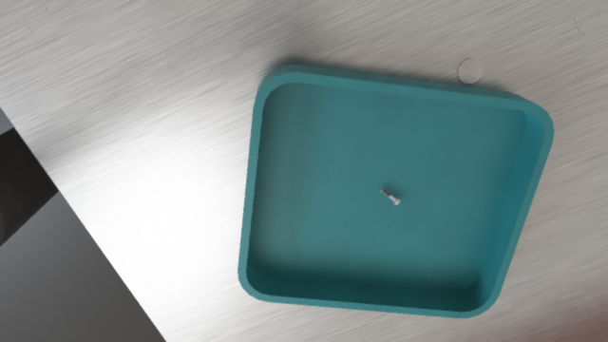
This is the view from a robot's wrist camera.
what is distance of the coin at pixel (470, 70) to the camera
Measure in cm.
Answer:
The camera is 41.5 centimetres from the coin at pixel (470, 70).
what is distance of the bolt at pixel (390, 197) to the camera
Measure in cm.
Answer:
The camera is 45.2 centimetres from the bolt at pixel (390, 197).
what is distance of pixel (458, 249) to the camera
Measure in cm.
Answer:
The camera is 48.4 centimetres from pixel (458, 249).
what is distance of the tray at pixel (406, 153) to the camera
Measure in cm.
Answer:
The camera is 44.1 centimetres from the tray at pixel (406, 153).
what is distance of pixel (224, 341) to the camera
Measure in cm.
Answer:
The camera is 52.1 centimetres from pixel (224, 341).
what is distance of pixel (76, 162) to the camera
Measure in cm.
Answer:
The camera is 43.6 centimetres from pixel (76, 162).
